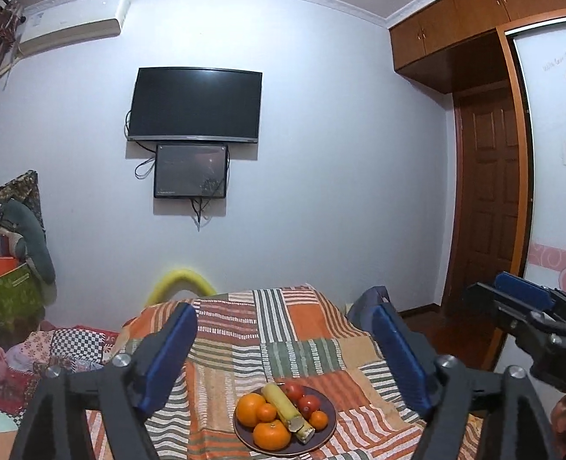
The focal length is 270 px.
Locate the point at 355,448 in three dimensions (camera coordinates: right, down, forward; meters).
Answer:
(0.124, 0.373, 0.331)

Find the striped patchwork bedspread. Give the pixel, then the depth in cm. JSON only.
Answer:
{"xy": [237, 355], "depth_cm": 62.8}

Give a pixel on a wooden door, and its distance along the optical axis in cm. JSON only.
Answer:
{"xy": [487, 216], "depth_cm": 163.1}

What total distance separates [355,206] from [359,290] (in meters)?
0.606

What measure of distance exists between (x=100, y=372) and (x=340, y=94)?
185.7 centimetres

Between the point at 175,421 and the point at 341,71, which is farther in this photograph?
the point at 341,71

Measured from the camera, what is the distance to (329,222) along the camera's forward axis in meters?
1.696

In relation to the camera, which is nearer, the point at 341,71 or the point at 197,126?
the point at 197,126

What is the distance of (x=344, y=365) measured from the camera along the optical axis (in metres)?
0.644

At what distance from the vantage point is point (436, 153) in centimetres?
193.2

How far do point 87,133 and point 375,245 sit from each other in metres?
2.029

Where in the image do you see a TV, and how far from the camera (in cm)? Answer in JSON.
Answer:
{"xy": [196, 105], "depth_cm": 127.9}

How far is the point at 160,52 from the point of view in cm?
121.4

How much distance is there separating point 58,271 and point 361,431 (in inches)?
67.91

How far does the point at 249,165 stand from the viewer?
1490 millimetres

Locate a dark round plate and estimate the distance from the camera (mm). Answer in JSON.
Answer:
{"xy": [327, 429], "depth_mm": 377}

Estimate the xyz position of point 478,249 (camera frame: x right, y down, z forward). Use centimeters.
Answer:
(156.1, 14.9, 171.6)

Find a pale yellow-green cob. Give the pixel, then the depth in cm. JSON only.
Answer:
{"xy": [283, 403], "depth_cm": 39.2}

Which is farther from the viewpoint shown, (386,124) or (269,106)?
(386,124)

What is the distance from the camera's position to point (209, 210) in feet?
4.780

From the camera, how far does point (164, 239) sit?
139.9 centimetres

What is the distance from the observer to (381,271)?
6.222 ft
